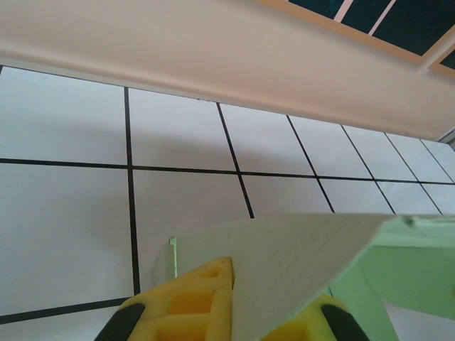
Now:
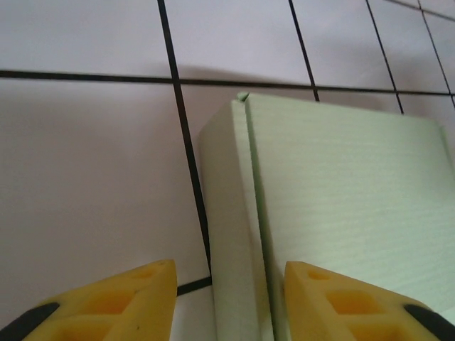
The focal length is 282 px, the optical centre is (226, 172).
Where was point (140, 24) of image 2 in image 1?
[113, 251]
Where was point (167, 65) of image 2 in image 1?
[131, 284]
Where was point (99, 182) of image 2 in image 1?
out of view
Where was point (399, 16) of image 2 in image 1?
[353, 191]
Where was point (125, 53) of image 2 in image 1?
[96, 281]
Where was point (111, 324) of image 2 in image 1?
on the gripper
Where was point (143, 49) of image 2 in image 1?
[112, 273]
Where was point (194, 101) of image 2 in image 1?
hidden
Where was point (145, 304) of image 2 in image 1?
on the gripper
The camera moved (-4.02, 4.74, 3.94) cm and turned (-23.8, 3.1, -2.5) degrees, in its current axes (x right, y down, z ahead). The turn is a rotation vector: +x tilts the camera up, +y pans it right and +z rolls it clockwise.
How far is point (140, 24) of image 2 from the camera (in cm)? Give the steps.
Match in image 1: (113, 251)
Lens distortion: small
With the camera's turn undone = (113, 251) rotated by (23.8, -3.1, 2.5) degrees = (97, 127)
Parallax in y = 127 - 24 = 103 px
Pixels from centre = 127 - 172 = -45 px
Depth = (focal length * move down - pixels from centre * move ahead) / parallax = (282 * 4.74 - (-45) * 3.94) / 103 = (1336.68 - (-177.3)) / 103 = 1513.98 / 103 = 14.7 cm
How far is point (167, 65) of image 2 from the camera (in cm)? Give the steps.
Match in image 1: (131, 284)
Lens distortion: small
With the camera's turn undone = (131, 284) rotated by (23.8, -3.1, 2.5) degrees = (119, 158)
Parallax in y = 158 - 65 = 93 px
Pixels from centre = 158 - 172 = -14 px
Depth = (focal length * move down - pixels from centre * move ahead) / parallax = (282 * 4.74 - (-14) * 3.94) / 93 = (1336.68 - (-55.16)) / 93 = 1391.84 / 93 = 15.0 cm
